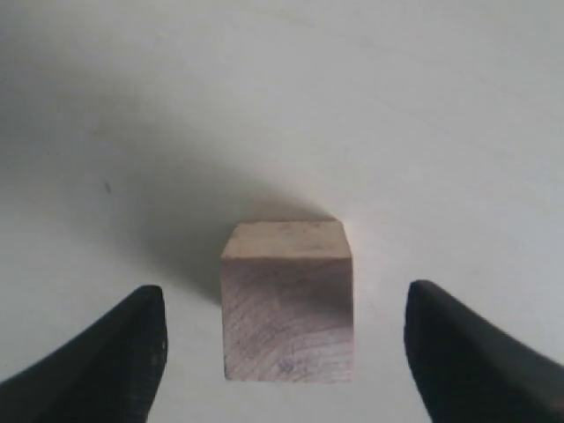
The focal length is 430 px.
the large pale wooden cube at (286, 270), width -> 1.5 in
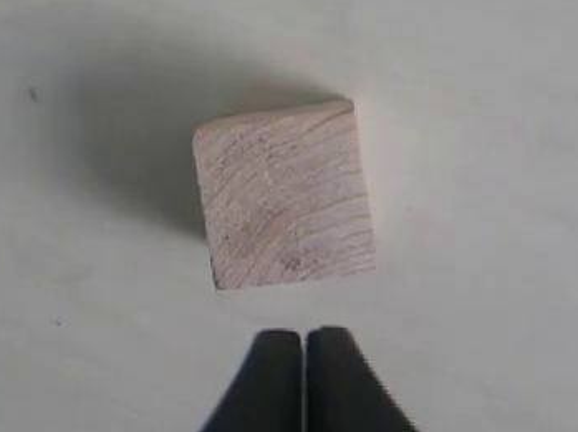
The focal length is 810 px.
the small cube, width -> 1.5 in
